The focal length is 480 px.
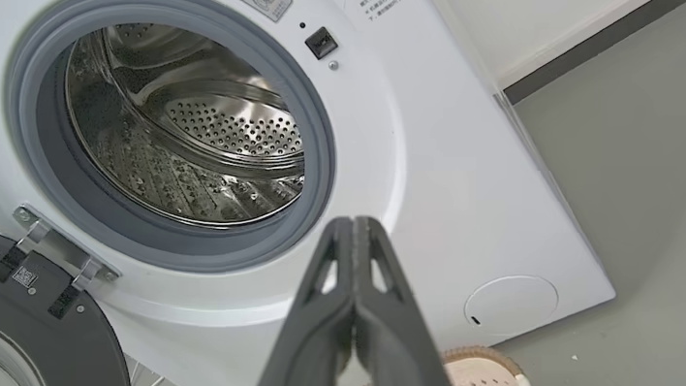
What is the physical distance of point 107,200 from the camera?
60.6 centimetres

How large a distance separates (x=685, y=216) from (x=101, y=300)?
0.79m

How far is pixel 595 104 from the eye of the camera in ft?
2.98

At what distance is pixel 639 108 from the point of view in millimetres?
827

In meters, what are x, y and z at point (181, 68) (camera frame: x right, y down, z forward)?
(-0.288, -0.221, 0.857)

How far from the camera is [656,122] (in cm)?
77.9

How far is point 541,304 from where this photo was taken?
1.966 feet

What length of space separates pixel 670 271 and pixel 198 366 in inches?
26.15

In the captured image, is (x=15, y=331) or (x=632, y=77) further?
(x=632, y=77)

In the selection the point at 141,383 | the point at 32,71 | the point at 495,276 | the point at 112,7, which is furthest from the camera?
the point at 141,383

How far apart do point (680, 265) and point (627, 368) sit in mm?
154

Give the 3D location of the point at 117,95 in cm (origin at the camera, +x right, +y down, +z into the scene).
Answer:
(-40.1, -17.3, 85.4)

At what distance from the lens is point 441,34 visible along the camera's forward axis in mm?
407

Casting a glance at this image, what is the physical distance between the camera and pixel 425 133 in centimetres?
46.3

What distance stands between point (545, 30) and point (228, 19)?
780mm

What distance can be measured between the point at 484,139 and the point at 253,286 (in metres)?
0.35

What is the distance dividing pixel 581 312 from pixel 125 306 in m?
0.62

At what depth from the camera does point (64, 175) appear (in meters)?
0.56

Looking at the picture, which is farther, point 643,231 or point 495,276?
point 643,231

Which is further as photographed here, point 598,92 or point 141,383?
point 141,383

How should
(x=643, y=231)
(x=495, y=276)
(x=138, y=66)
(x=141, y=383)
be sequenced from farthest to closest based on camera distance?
(x=141, y=383)
(x=138, y=66)
(x=643, y=231)
(x=495, y=276)

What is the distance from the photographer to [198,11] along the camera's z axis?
0.42 m

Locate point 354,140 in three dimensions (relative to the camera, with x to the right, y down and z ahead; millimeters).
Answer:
(10, -54, 493)
